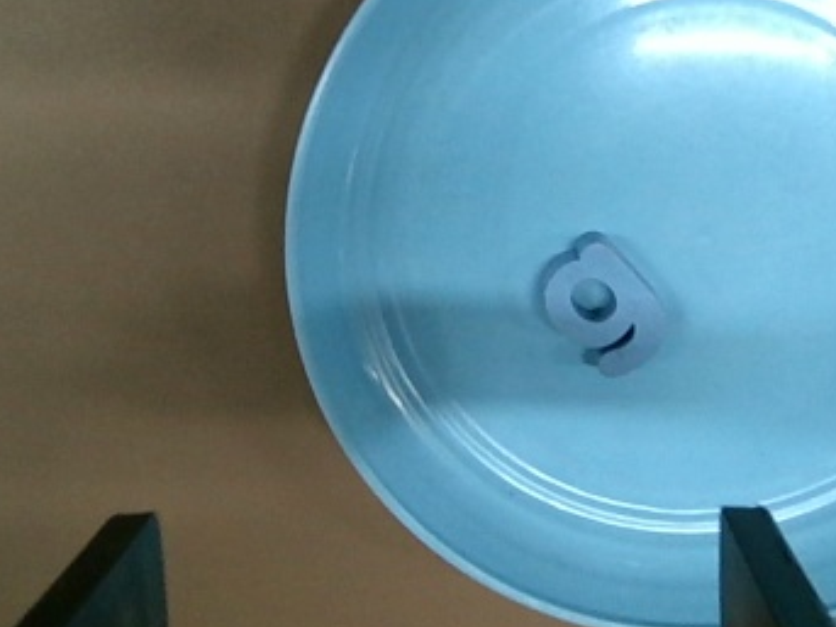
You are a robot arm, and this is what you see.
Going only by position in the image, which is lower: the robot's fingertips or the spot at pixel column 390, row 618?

The spot at pixel column 390, row 618.

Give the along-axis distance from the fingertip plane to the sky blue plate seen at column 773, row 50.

67mm.

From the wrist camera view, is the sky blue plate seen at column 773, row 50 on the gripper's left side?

No.

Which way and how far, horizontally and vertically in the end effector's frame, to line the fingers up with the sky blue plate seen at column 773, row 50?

75mm right; 82mm up.

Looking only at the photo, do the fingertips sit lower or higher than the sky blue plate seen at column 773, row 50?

Lower.

